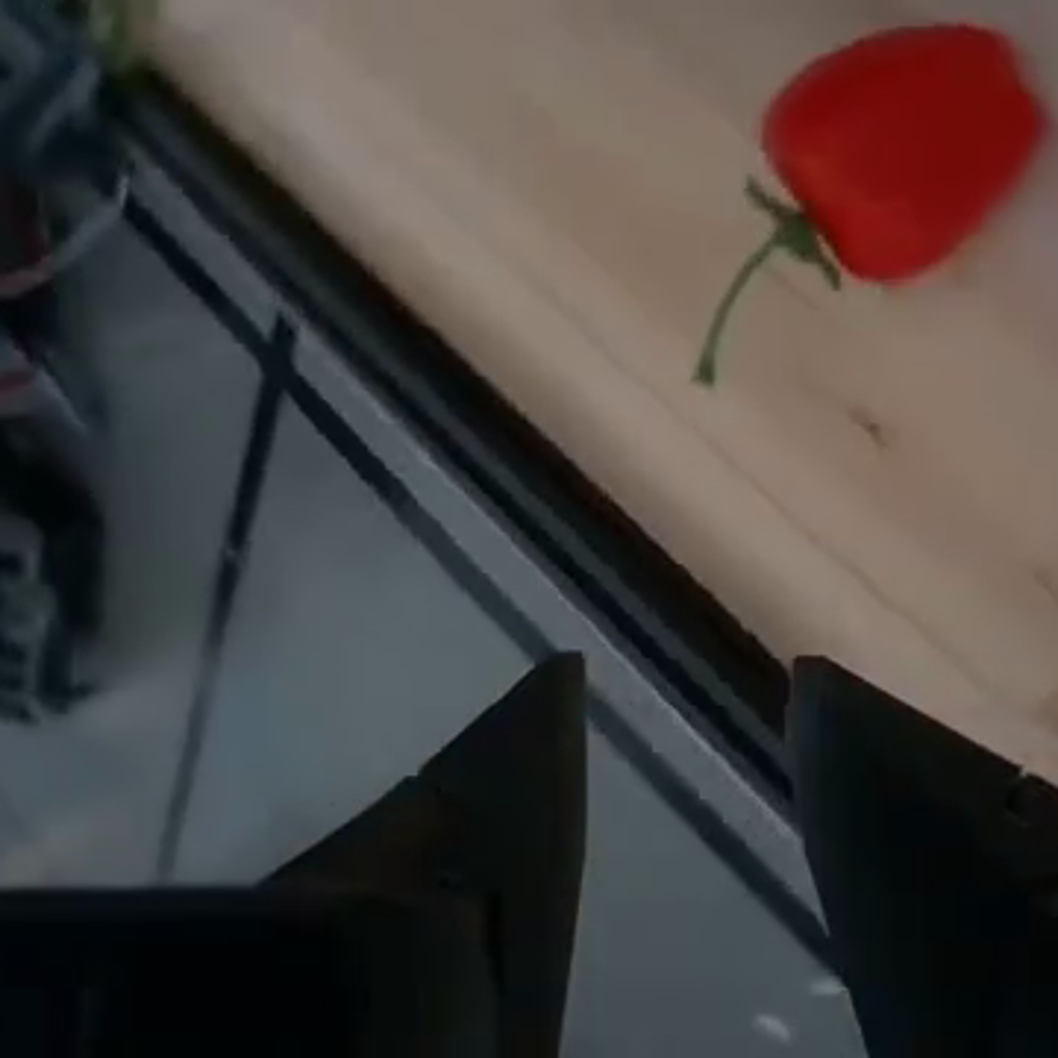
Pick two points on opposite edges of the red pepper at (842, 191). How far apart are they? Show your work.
True size: about 3.6 cm
Edges: (787, 87), (891, 284)
Size in pixels = sqrt((891 - 787)^2 + (284 - 87)^2) = 223 px
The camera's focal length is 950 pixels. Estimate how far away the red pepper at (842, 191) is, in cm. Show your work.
Depth = focal length * true size / size in pixels = 950 * 3.6 / 223 = 15.3 cm
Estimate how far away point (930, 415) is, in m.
0.189
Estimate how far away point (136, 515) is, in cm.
245.3
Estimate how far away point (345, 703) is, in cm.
210.9
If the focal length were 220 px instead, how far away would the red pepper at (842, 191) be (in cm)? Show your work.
Depth = focal length * true size / size in pixels = 220 * 3.6 / 223 = 3.6 cm
